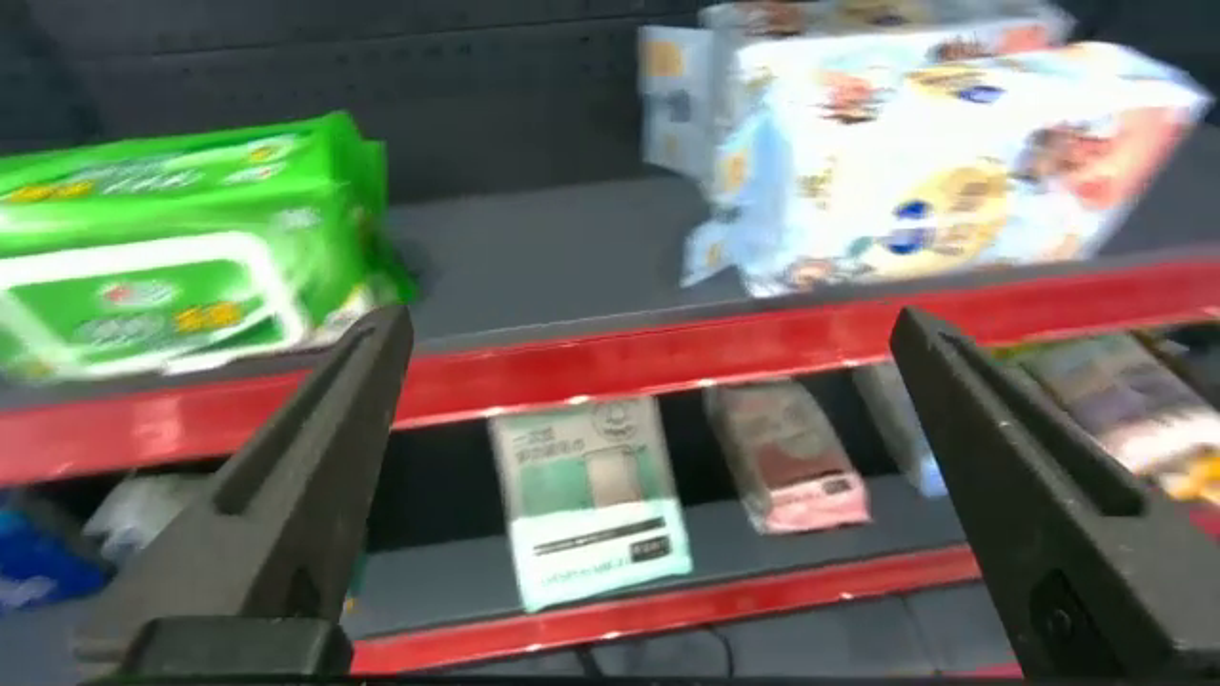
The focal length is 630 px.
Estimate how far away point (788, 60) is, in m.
0.353
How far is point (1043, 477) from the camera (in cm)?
8.4
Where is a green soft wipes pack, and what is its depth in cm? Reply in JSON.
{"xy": [182, 239], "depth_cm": 26.2}
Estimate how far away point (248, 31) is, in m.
0.469
